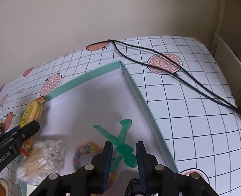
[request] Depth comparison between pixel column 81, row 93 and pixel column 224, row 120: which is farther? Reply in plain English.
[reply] Pixel column 81, row 93 lies farther out.
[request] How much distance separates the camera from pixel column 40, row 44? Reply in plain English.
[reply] Roughly 32.1 cm.
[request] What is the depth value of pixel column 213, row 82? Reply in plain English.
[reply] About 16.7 cm.
